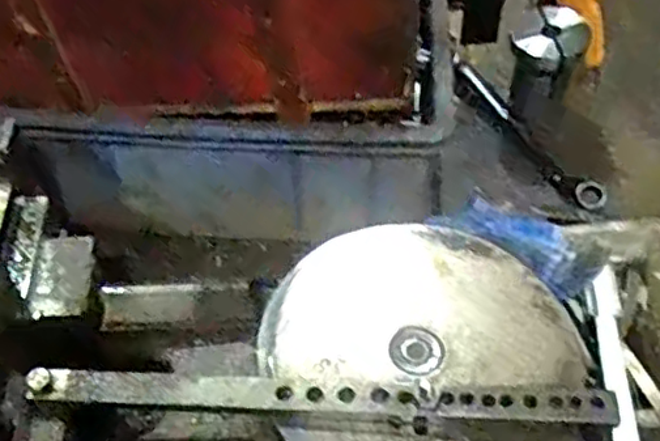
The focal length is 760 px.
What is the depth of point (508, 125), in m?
0.725
